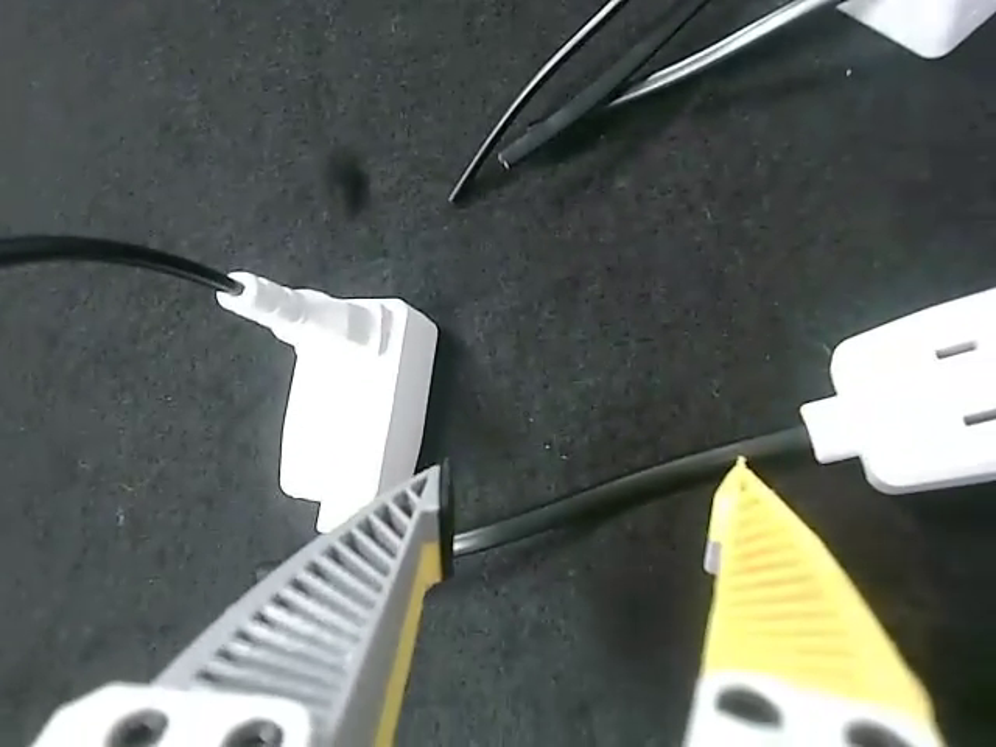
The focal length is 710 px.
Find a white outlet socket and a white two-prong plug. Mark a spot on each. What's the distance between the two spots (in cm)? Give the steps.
White outlet socket: pixel (929, 403), depth ≈ 11.9 cm
White two-prong plug: pixel (354, 406), depth ≈ 16.1 cm
Difference across the image ≈ 10.4 cm
Depth difference = 16.1 - 11.9 = 4.2 cm
Total distance = √(difference across the image² + depth difference²) = √(10.4² + 4.2²) = 11.2 cm
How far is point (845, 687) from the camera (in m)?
0.08
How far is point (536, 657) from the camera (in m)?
0.15
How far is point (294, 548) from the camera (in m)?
0.18
